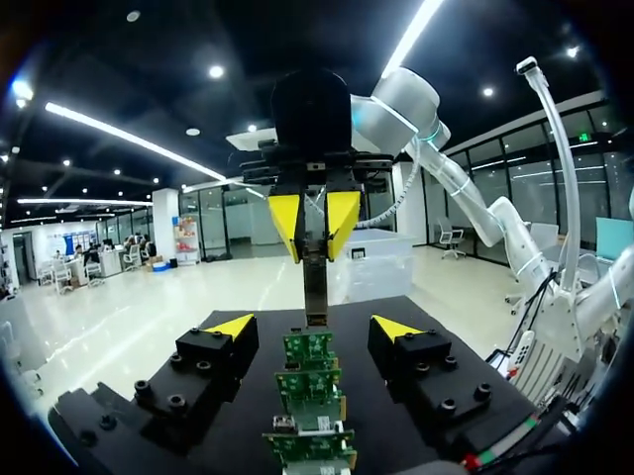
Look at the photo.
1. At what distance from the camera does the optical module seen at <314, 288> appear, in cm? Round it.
12 cm.
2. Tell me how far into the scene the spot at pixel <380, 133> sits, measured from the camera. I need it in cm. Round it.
29 cm.
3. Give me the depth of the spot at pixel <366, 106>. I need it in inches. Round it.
11 in.
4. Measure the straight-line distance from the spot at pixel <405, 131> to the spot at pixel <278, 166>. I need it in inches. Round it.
9 in.
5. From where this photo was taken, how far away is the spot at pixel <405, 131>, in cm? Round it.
28 cm.
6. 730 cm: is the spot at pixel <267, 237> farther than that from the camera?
No.
